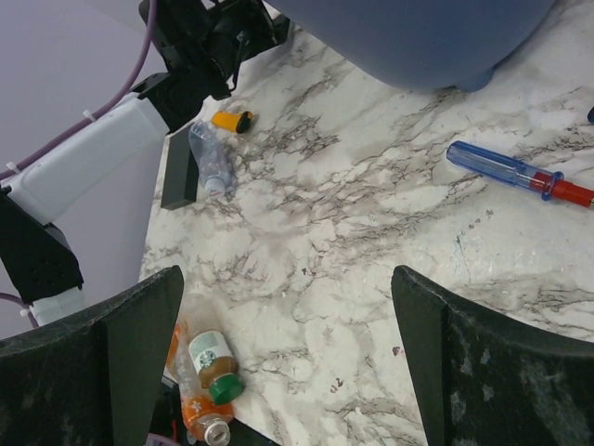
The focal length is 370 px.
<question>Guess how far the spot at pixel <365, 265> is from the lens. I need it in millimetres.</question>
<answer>396 millimetres.</answer>
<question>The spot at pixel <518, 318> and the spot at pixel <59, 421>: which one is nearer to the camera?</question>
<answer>The spot at pixel <59, 421>.</answer>
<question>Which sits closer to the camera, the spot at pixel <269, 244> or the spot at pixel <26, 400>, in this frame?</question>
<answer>The spot at pixel <26, 400>.</answer>
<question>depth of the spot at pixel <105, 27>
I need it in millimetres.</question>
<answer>824 millimetres.</answer>
